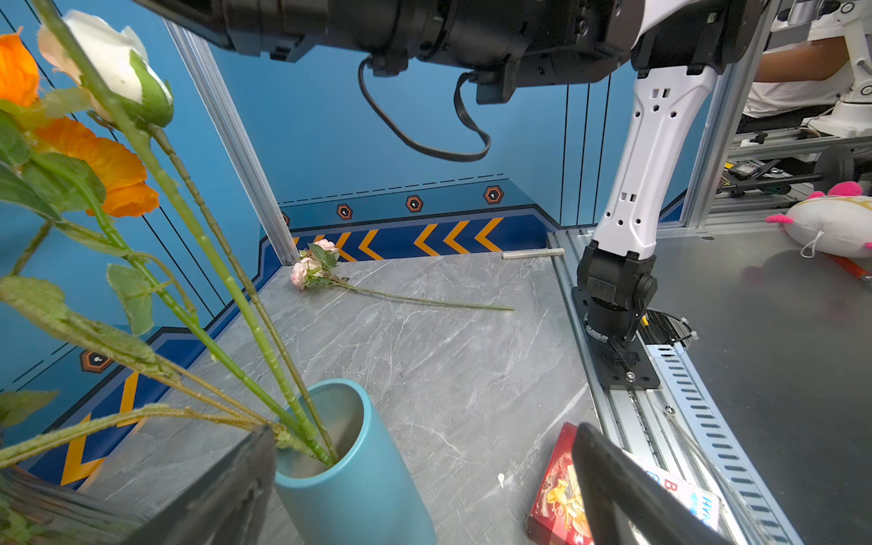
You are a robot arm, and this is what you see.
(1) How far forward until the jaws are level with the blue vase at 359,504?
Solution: Close to 4.8 cm.
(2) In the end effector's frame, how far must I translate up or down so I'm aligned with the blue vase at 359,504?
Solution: You'd move 12.3 cm down.
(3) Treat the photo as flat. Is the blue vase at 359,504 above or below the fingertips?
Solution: In the photo, the blue vase at 359,504 is below the fingertips.
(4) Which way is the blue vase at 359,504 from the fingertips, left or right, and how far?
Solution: Close to 4.0 cm left.
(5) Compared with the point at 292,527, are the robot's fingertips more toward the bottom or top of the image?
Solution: The robot's fingertips are nearer the top of the image than the point at 292,527.
